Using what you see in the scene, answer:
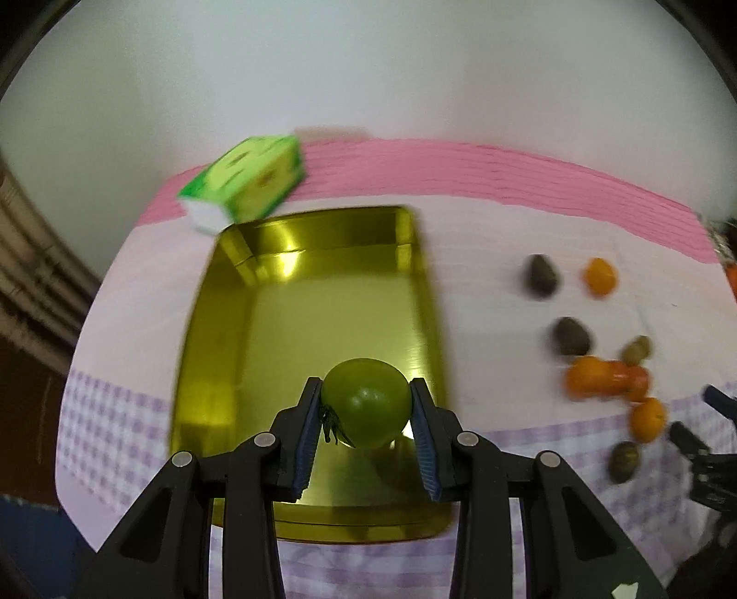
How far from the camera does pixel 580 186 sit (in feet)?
1.028

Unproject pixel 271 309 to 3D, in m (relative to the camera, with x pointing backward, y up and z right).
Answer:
(-0.238, 0.002, -0.083)

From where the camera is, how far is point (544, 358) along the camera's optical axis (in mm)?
199

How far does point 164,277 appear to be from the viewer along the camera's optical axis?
274 mm

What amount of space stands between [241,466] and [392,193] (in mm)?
309

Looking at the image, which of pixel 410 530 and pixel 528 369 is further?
pixel 528 369

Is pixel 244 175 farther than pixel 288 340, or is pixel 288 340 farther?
pixel 244 175

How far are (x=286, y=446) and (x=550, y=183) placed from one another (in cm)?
43.7

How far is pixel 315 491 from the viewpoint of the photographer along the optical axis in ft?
0.541

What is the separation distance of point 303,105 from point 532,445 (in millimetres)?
484

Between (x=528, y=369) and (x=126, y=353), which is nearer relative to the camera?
(x=528, y=369)

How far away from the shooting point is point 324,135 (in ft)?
1.230

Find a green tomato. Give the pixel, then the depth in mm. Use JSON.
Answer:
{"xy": [369, 401], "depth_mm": 101}

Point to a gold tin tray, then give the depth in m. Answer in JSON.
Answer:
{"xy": [300, 323], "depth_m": 0.230}

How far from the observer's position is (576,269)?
0.241 m

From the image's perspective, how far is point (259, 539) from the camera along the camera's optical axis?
0.136ft

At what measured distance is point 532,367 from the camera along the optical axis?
0.647 ft

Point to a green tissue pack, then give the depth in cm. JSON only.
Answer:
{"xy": [247, 184], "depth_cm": 25.2}

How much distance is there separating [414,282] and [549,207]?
225 mm

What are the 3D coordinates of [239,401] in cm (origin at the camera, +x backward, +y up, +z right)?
(-20.0, -6.9, -9.9)
